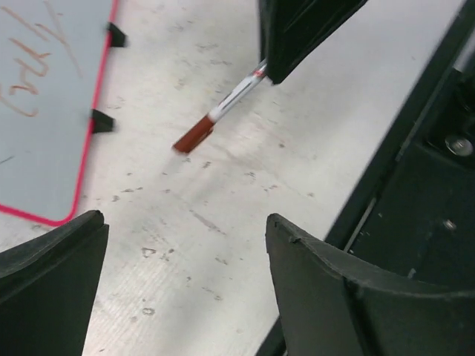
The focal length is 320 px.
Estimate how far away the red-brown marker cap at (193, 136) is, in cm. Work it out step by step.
Real size: about 3.6 cm
Endpoints: (178, 151), (211, 121)
Size in the image = sqrt((211 - 178)^2 + (151 - 121)^2) = 45 px
Depth = focal length * real size / size in the image = 320 * 3.6 / 45 = 25.6 cm
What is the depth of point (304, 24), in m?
0.212
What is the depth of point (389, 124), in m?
0.408
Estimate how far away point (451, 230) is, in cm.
35.4
